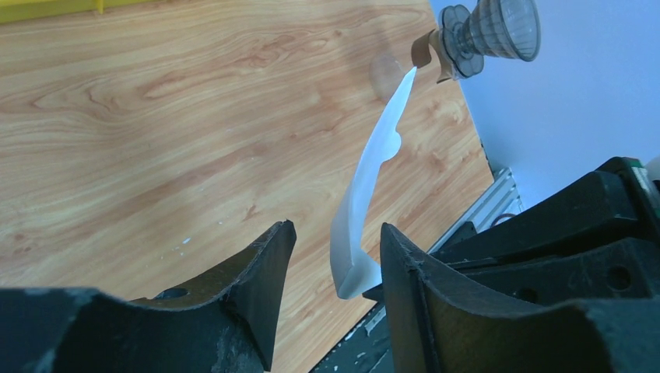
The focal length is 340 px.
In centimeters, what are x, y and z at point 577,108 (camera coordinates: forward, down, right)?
(60.6, -14.8, 43.9)

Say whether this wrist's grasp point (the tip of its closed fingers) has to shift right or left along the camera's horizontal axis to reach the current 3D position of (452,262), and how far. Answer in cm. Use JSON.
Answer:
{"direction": "right", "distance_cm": 5.7}

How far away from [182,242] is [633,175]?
0.34m

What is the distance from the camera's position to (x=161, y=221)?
32.6 cm

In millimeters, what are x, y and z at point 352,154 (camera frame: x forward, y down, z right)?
(482, -51, 24)

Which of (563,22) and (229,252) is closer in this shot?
(229,252)

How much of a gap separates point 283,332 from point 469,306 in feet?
1.21

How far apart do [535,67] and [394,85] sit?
289 millimetres

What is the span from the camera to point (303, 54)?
44.9cm

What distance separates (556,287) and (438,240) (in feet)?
1.52

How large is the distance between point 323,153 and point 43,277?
310 mm

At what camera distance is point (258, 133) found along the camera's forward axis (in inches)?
15.66

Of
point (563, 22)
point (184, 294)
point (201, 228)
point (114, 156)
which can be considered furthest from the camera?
point (563, 22)

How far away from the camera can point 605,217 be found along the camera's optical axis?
11.8 centimetres

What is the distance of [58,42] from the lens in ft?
0.95

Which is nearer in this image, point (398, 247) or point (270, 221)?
point (398, 247)

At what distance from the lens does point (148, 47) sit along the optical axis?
13.14 inches

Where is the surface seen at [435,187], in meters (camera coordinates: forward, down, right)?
(0.588, -0.003, 0.173)

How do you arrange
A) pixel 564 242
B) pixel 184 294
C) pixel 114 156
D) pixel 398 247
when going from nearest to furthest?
pixel 184 294 < pixel 398 247 < pixel 564 242 < pixel 114 156

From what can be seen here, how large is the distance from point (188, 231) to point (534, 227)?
1.007 feet

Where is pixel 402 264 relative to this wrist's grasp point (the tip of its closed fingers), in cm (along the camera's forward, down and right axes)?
(-5.2, 0.4, 2.1)

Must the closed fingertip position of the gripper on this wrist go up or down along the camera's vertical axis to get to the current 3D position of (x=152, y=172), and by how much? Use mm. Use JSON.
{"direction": "up", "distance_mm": 34}

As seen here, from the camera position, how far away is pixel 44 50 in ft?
0.93

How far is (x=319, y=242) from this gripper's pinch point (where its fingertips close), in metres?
0.29

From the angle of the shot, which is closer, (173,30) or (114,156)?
(114,156)

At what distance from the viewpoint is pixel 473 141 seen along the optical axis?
0.68 metres

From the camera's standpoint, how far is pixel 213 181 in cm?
36.0
